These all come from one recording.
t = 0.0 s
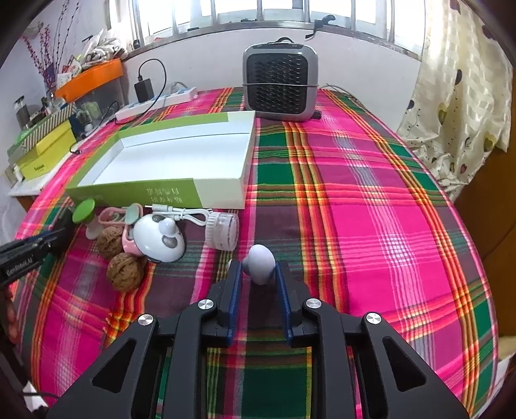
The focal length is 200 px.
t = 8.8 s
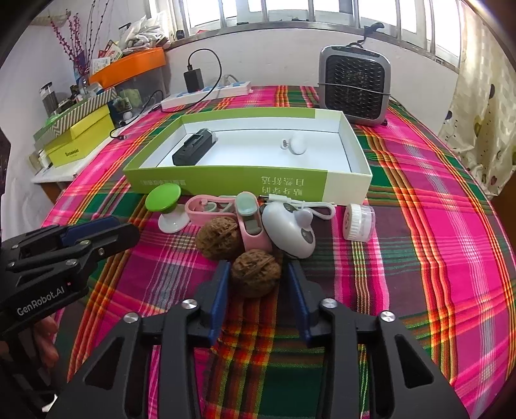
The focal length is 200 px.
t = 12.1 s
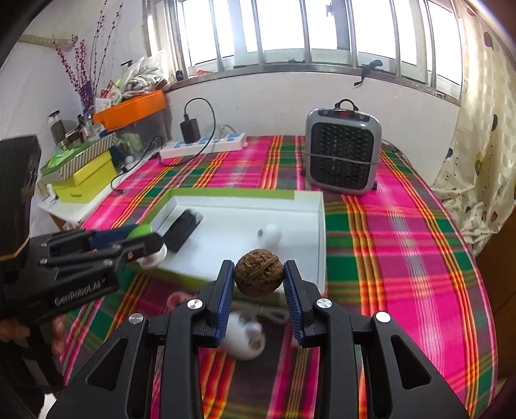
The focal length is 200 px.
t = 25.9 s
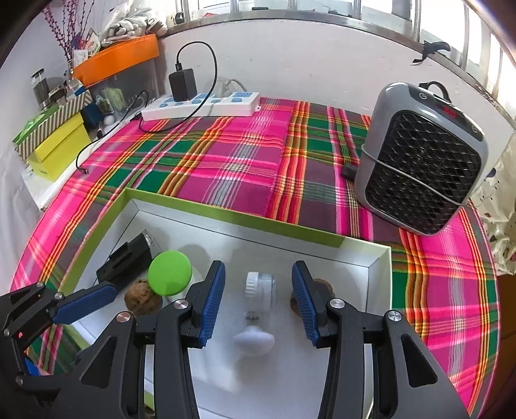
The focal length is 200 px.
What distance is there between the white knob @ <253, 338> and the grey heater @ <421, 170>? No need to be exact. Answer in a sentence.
I'd say 17 centimeters.
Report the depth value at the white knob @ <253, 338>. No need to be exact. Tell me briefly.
Roughly 10 centimeters.
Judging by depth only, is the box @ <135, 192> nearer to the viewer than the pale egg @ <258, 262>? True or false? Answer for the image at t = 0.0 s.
False.
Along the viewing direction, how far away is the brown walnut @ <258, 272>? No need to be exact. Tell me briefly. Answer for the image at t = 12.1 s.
Looks like 11 centimeters.
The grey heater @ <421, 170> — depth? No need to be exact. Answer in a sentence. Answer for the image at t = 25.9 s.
The camera is 11 centimeters from the grey heater @ <421, 170>.
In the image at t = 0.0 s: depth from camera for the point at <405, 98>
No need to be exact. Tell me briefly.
44 centimeters or so.
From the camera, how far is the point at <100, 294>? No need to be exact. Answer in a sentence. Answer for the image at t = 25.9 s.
The depth is 10 centimeters.
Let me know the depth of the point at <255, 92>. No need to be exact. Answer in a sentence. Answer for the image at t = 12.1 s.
The camera is 52 centimeters from the point at <255, 92>.
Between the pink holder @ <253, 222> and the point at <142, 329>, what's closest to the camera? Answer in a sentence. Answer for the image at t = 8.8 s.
It looks like the point at <142, 329> is nearer.
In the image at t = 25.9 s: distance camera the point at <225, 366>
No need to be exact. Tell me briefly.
Looks like 11 centimeters.
